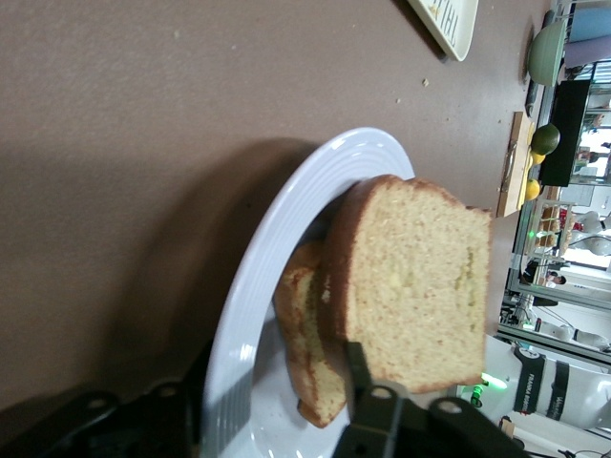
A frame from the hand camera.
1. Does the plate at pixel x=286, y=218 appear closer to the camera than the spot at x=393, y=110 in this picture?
Yes.
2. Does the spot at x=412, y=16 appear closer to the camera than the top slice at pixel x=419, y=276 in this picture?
No.
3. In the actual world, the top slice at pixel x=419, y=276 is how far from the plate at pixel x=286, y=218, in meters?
Just about 0.088 m.
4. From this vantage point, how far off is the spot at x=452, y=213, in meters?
0.210 m from the camera.
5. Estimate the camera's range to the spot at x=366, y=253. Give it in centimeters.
The spot at x=366, y=253 sits about 16.3 cm away.
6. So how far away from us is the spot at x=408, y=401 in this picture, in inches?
4.6 in, roughly.
